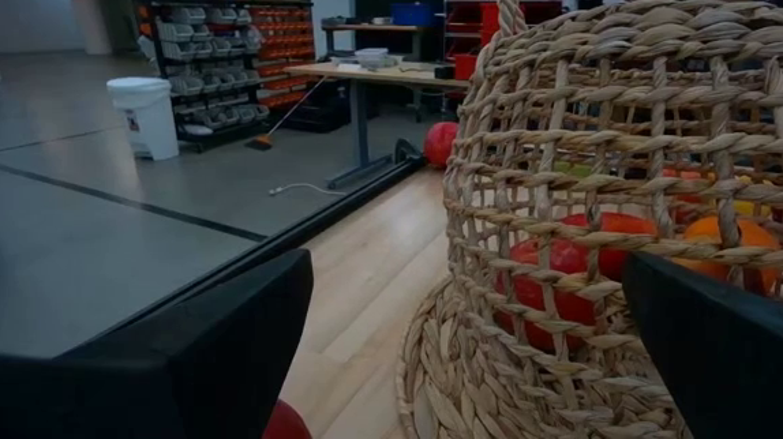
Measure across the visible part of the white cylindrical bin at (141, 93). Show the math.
True span ≈ 51.3 cm
Edges: (137, 78), (147, 155)
Span in the image = √((147 - 137)² + (155 - 78)²) = 78 px
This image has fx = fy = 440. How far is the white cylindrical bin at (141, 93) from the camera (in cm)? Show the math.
Distance = focal length × true span / span in the image = 440 × 51.3 / 78 = 289.4 cm
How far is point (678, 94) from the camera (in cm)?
14.3
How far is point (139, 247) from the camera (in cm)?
202.1
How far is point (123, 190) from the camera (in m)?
2.583
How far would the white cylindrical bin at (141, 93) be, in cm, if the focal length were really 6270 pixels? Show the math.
Distance = focal length × true span / span in the image = 6270 × 51.3 / 78 = 4123.7 cm
